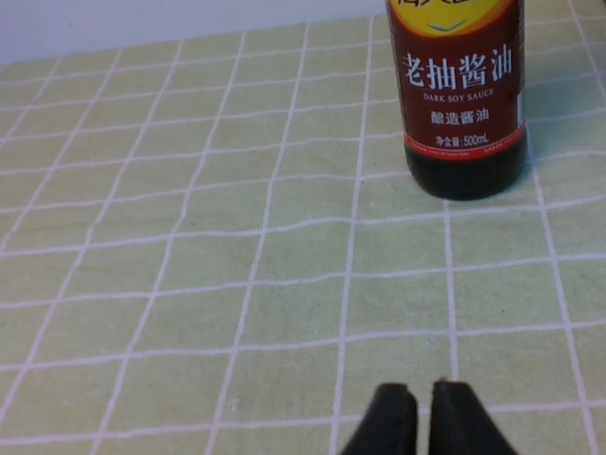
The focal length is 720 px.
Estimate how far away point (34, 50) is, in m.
0.55
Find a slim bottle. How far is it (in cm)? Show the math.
Position in the image: (460, 78)
Edge pixels: (396, 78), (524, 76)
Apparent size = sqrt((524 - 396)^2 + (78 - 76)^2) = 128 px
Real size ≈ 5.8 cm
Depth = focal length * real size / apparent size = 720 * 5.8 / 128 = 32.6 cm
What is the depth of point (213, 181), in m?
0.41
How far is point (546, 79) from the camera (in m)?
0.45
